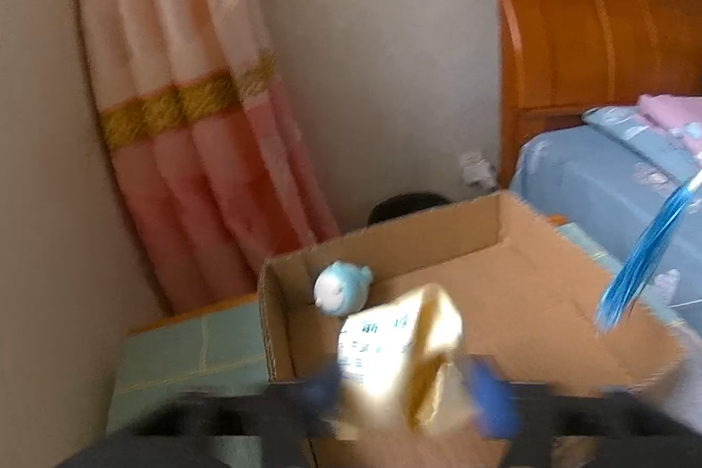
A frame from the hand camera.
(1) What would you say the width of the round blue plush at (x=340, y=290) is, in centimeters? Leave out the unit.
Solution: 4.8
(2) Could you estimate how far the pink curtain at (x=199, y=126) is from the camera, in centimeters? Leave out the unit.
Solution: 50.9
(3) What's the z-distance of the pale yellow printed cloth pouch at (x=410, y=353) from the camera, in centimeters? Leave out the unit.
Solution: 12.2
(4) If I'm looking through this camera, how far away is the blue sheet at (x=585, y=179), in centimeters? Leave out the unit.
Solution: 82.1
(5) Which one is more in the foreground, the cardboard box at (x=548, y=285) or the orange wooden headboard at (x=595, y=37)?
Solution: cardboard box
